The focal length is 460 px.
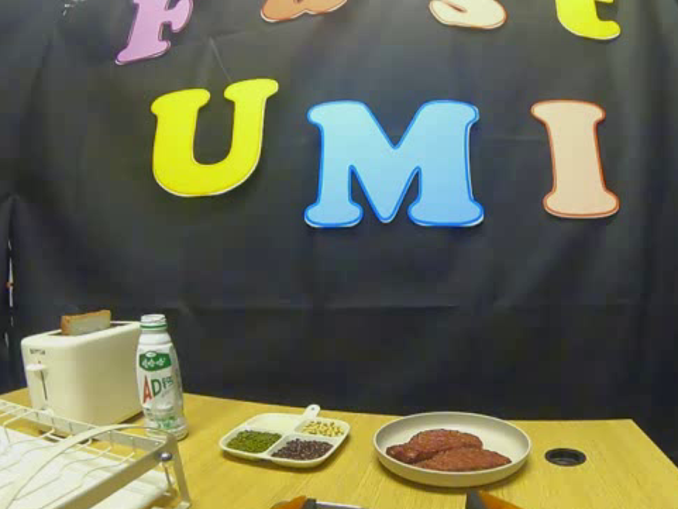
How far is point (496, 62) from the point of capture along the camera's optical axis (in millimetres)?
891

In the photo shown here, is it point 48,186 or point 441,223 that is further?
point 48,186

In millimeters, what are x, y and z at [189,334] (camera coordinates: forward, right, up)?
(930, -320, -184)

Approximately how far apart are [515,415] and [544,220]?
0.44 meters

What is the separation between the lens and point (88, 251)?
97.8 cm

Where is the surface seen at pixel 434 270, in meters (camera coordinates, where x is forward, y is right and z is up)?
(0.862, 0.180, -0.032)

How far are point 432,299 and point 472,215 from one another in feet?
0.67

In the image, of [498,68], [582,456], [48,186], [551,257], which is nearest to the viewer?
[582,456]

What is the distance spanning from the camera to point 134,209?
3.194 ft

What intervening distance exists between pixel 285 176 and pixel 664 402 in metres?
0.93

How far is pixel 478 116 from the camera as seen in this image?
88.1 centimetres

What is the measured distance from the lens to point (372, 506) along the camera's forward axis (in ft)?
1.30

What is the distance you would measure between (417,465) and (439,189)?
1.958 feet

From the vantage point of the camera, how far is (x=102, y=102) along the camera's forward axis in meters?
1.03

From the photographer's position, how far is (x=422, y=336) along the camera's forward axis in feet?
2.79

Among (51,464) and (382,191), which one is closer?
(51,464)

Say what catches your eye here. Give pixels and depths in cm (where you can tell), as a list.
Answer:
- white wire dish rack (21, 475)
- white toaster (83, 367): 55.7 cm
- green-labelled bottle (161, 375): 57.4 cm

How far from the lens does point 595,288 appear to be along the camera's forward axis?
78.7 cm
